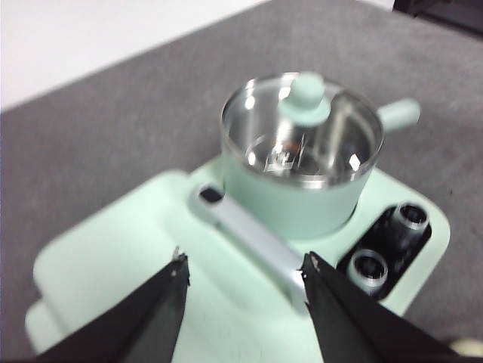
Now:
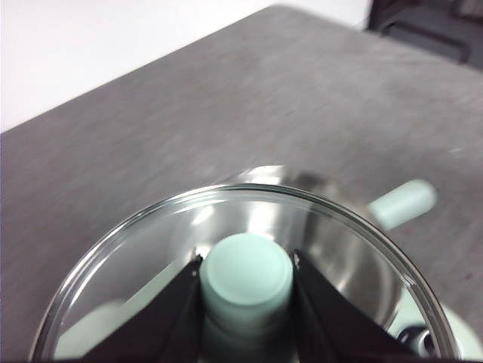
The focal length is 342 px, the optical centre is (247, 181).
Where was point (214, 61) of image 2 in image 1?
[250, 30]
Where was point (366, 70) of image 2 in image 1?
[383, 40]
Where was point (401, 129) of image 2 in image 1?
[409, 86]
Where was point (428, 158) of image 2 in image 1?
[429, 108]
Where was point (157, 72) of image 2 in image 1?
[201, 37]
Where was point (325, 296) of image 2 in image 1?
on the gripper
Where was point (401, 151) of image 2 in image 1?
hidden
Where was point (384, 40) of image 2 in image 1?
[403, 17]
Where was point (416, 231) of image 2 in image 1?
[412, 159]
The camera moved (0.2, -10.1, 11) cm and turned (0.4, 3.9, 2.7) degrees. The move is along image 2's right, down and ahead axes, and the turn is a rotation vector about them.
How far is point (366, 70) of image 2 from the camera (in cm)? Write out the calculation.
Match in image 1: (383, 40)
Lens distortion: small
Corrected for the turn = (383, 40) rotated by (-0.4, -3.9, -2.7) degrees = (350, 41)
Disparity in y = 41 - 70 = -29 px
Pixels from centre = 41 - 181 = -140 px
Depth = (focal length × move down - pixels from centre × move ahead) / disparity = (342 × (-10.1) - (-140) × 11) / (-29) = (-3454.2 - (-1540)) / (-29) = -1914.2 / (-29) = 66.0 cm
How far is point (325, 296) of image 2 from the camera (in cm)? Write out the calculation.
Match in image 1: it moves with the camera, so can't triangulate
Depth by eye ≈ 9.5 cm
